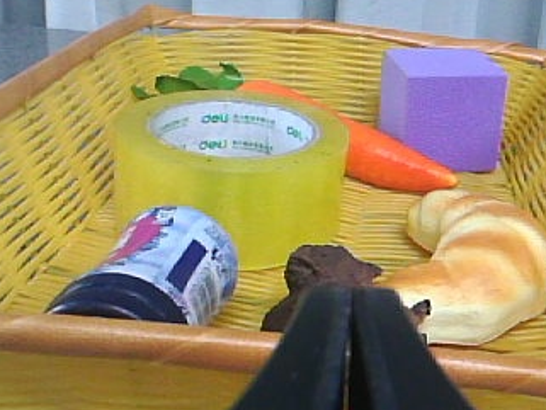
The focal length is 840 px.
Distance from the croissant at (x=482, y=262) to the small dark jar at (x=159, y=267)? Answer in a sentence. The actual distance between the small dark jar at (x=159, y=267) and the croissant at (x=482, y=262) is close to 12.4 cm.
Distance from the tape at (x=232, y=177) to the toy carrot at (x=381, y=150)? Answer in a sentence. The actual distance between the toy carrot at (x=381, y=150) and the tape at (x=232, y=177) is close to 13.0 cm.
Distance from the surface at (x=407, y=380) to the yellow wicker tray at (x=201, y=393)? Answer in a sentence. The actual distance between the yellow wicker tray at (x=201, y=393) and the surface at (x=407, y=380) is close to 13.6 cm.
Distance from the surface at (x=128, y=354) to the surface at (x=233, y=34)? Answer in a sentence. The actual distance between the surface at (x=233, y=34) and the surface at (x=128, y=354) is close to 37.7 cm.
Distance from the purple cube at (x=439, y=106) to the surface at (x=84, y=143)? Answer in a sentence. The actual distance between the surface at (x=84, y=143) and the purple cube at (x=439, y=106) is close to 19.3 cm.
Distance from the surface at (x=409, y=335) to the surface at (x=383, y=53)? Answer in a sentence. The actual distance between the surface at (x=383, y=53) and the surface at (x=409, y=335) is close to 42.1 cm.
